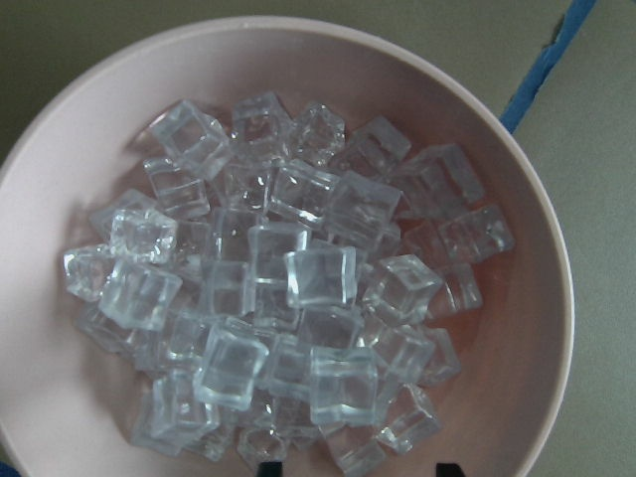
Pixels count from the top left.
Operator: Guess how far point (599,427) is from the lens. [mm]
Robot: Point (599,427) sits about 261 millimeters away.
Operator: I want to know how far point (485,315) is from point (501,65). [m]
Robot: Approximately 0.130 meters.
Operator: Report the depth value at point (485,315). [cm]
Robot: The camera is 19.7 centimeters from point (485,315).
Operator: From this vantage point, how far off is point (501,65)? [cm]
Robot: Point (501,65) sits about 23.5 centimeters away.
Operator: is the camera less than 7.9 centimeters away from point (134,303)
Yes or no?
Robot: No.
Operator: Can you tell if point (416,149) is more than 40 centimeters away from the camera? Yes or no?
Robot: No.
